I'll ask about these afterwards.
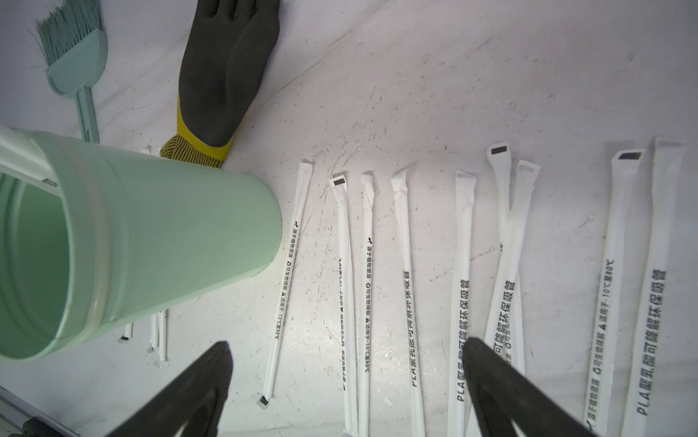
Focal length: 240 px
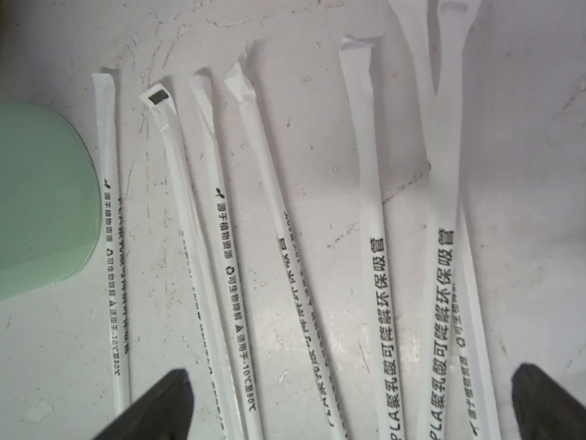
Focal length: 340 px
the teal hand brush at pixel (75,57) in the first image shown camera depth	33.2 cm.
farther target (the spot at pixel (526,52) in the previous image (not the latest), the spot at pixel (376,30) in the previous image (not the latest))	The spot at pixel (376,30) in the previous image (not the latest).
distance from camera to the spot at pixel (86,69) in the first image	32.8 cm.
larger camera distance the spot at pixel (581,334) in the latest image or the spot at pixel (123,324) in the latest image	The spot at pixel (123,324) in the latest image.
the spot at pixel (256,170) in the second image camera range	17.1 cm.
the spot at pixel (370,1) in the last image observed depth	13.2 cm.
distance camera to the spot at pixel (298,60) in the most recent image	15.1 cm.
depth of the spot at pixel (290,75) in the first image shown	24.3 cm.
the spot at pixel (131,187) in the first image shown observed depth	12.6 cm.
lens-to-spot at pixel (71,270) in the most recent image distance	23.0 cm.
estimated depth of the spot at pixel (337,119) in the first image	22.9 cm.
